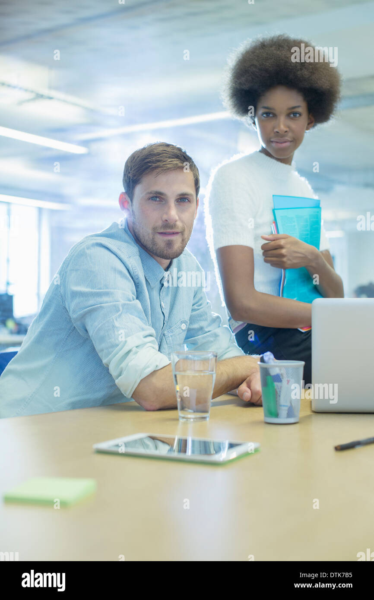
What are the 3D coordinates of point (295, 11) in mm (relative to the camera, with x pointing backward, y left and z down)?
(-4082, -749, -1993)

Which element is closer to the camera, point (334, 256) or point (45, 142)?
point (45, 142)

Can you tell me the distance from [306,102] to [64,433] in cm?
144

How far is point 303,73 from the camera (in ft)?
6.19

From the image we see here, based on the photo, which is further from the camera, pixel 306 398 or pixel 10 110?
pixel 10 110

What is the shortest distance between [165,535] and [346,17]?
4.38 m

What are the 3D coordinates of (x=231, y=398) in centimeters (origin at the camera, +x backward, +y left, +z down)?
(-135, -10, 22)

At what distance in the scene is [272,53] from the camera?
1.95m

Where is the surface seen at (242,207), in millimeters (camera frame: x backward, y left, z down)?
(-1725, -162, -270)

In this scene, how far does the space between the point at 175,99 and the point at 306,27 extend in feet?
5.50

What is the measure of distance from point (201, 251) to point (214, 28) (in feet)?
6.94

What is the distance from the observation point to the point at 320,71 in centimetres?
196

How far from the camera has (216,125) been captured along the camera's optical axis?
6094mm

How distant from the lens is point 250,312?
5.47 ft

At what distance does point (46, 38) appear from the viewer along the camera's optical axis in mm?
4602

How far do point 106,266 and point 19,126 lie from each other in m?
5.60

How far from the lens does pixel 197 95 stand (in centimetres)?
556

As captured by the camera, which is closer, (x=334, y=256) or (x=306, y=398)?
(x=306, y=398)

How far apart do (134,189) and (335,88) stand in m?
0.92

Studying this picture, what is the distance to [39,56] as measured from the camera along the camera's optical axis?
4.95 metres

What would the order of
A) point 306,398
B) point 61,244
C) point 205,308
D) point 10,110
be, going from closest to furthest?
1. point 306,398
2. point 205,308
3. point 10,110
4. point 61,244

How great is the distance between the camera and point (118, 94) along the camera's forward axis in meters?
5.62

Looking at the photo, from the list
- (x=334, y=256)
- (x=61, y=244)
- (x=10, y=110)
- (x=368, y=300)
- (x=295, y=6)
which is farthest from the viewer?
(x=334, y=256)
